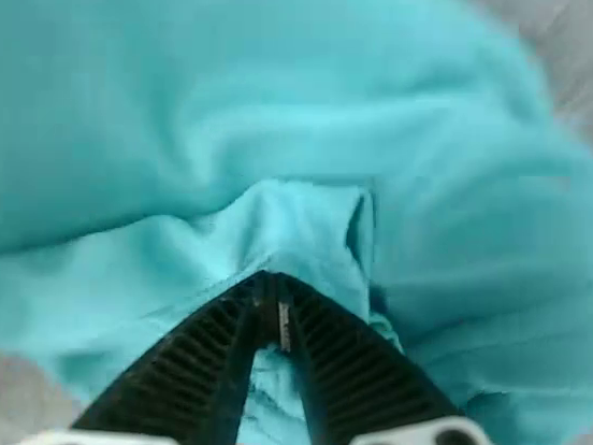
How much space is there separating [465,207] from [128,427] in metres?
0.090

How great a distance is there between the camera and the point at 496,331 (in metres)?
0.139

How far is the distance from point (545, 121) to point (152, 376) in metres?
0.100

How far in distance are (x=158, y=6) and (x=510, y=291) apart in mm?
116

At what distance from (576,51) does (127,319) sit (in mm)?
140

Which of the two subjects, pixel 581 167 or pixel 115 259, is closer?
pixel 581 167

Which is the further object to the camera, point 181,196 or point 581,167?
point 181,196

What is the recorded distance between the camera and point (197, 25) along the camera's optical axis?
0.116 m

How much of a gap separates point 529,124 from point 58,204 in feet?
0.413

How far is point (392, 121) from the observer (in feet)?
0.381

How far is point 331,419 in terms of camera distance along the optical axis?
0.085 metres

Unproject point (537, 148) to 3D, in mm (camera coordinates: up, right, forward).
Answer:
(17, 56, 114)

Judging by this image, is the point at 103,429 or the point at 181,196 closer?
the point at 103,429

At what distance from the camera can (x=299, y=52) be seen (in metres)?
0.112

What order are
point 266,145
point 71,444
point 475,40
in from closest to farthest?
point 71,444 → point 475,40 → point 266,145

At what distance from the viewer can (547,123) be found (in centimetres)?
11.1

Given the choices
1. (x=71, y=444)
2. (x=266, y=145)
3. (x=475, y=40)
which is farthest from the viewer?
(x=266, y=145)

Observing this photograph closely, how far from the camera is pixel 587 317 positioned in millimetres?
131

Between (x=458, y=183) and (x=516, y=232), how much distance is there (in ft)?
0.068

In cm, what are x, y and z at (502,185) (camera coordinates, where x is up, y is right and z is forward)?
(0.9, 5.0, 11.9)

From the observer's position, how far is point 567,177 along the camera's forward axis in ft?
0.380

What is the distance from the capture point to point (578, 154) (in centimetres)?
11.4

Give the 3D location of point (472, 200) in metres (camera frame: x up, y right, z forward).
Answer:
(0.006, 0.044, 0.122)
